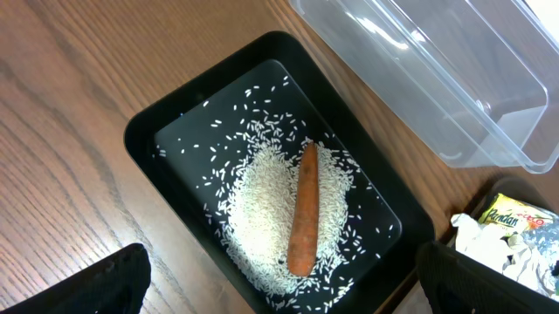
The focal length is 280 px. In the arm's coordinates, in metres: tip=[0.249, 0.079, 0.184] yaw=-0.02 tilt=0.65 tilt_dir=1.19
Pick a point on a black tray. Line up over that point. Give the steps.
Black tray: at (272, 62)
Where the gripper would land: (230, 218)
Offset right in the image ≈ 0.039 m
Offset up in the image ≈ 0.165 m
Image right, in the arm's axes = (cos(yaw), sin(yaw)) = (cos(-0.02), sin(-0.02)) = (1.000, -0.020)
Image up, in the arm's axes = (-sin(yaw), cos(yaw)) = (0.020, 1.000)
Move = offset right × image right + offset up × image up = 0.039 × (1.000, -0.020) + 0.165 × (0.020, 1.000) = (0.042, 0.164) m
Target = tip + move = (0.249, 0.079) + (0.042, 0.164) = (0.291, 0.243) m
Distance to move = √(0.042² + 0.164²) = 0.169 m
Lined up before moving (within 0.02 m)? 0.169 ≥ 0.02, so no
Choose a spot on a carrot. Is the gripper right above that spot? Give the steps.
Carrot: at (301, 251)
Where the gripper would land: (230, 218)
Offset right in the image ≈ 0.064 m
Offset up in the image ≈ -0.029 m
Image right, in the arm's axes = (cos(yaw), sin(yaw)) = (cos(-0.02), sin(-0.02)) = (1.000, -0.020)
Image up, in the arm's axes = (-sin(yaw), cos(yaw)) = (0.020, 1.000)
Move = offset right × image right + offset up × image up = 0.064 × (1.000, -0.020) + (-0.029) × (0.020, 1.000) = (0.063, -0.030) m
Target = tip + move = (0.249, 0.079) + (0.063, -0.030) = (0.312, 0.049) m
Distance to move = √(0.063² + (-0.030)²) = 0.070 m
Lined up (within 0.02 m)? 0.070 ≥ 0.02, so no
